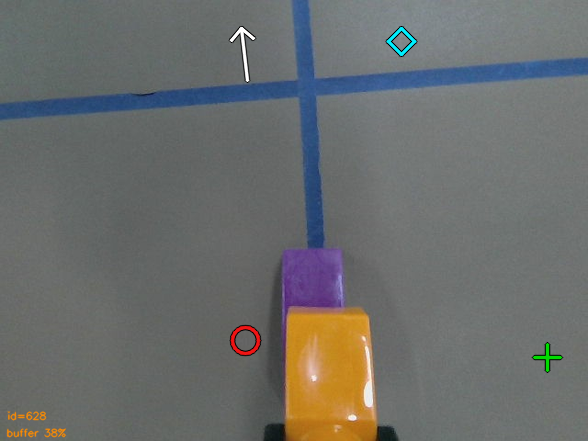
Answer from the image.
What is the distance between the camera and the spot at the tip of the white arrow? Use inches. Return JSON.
{"value_in": 9.8}
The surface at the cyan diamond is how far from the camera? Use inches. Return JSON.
{"value_in": 9.5}
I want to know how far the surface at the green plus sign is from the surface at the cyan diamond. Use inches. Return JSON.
{"value_in": 7.6}
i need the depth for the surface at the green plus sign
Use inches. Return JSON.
{"value_in": 9.1}
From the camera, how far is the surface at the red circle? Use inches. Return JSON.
{"value_in": 9.5}
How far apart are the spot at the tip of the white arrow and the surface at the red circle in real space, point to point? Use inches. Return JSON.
{"value_in": 7.1}
